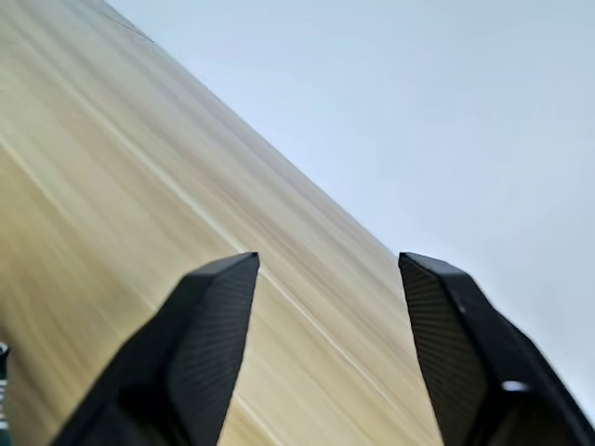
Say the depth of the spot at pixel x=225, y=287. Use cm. 7.5 cm.
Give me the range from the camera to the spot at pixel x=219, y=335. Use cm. 7.4 cm.
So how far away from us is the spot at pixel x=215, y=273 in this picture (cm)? 7.1 cm.
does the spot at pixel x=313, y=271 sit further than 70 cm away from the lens No.
